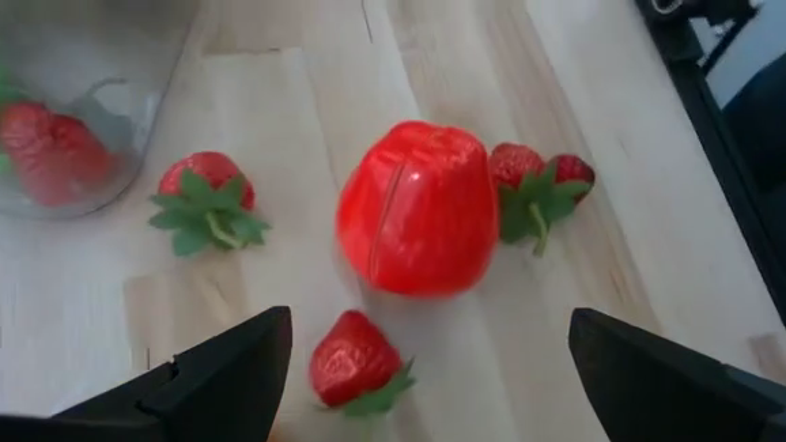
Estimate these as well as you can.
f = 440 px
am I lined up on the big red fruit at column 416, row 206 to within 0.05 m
Yes.
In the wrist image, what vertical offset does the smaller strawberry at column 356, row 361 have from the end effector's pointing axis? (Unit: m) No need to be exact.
0.03 down
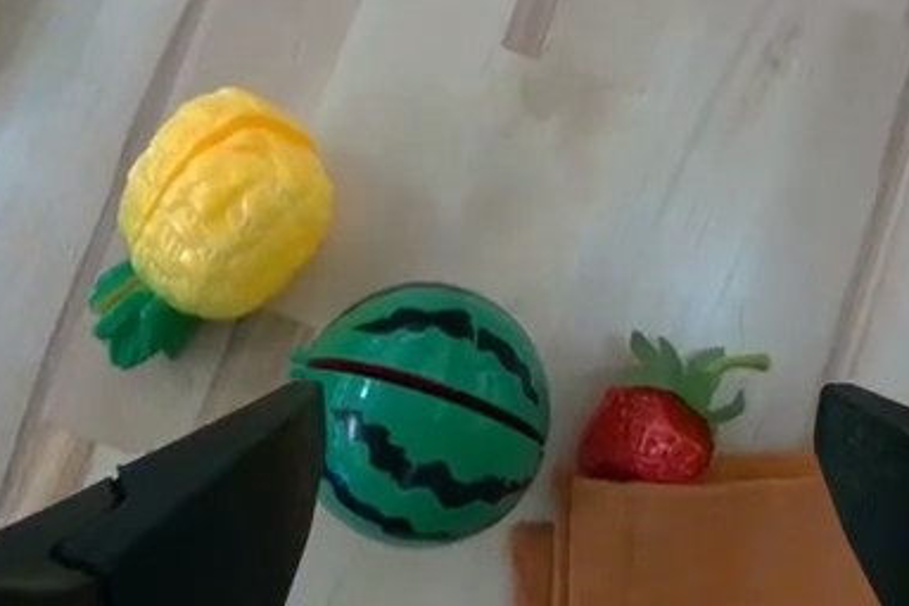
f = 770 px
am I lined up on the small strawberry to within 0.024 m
No.
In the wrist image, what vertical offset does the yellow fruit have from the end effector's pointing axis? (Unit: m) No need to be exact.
0.01 up
